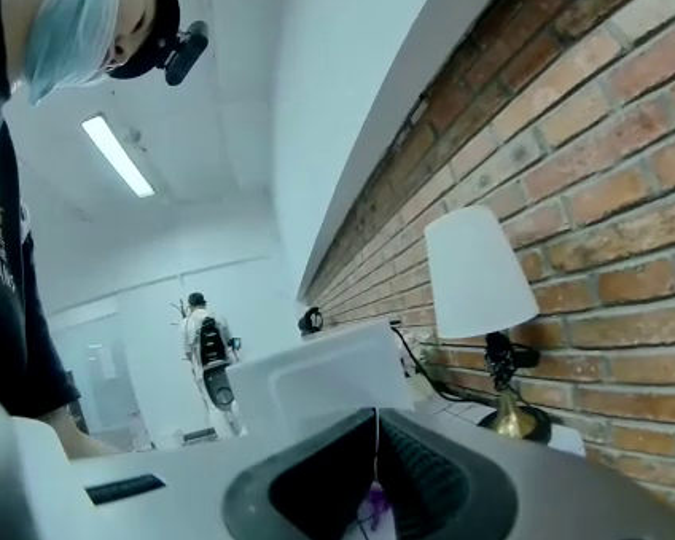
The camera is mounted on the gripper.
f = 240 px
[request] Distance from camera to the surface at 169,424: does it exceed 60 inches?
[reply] yes
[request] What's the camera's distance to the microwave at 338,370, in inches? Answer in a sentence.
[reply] Relative to the camera, the microwave at 338,370 sits at a depth of 15.5 inches.
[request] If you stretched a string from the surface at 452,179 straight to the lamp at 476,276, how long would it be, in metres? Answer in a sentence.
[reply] The straight-line distance between the surface at 452,179 and the lamp at 476,276 is 0.276 metres.
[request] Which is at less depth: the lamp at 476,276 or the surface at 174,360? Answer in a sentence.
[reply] Of the lamp at 476,276 and the surface at 174,360, nearest the camera position is the lamp at 476,276.
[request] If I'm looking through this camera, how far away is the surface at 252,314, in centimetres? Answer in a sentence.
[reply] Seen from the camera, the surface at 252,314 lies at a depth of 317.9 centimetres.
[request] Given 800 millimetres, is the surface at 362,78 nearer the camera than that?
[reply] yes
